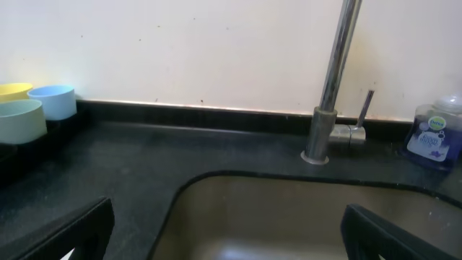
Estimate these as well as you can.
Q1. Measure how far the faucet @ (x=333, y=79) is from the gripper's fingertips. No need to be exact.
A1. approx 13 inches

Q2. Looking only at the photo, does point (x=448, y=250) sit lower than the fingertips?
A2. yes

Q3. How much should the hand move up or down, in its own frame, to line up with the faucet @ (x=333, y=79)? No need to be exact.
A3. 1 inch down

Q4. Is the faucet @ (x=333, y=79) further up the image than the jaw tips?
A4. yes

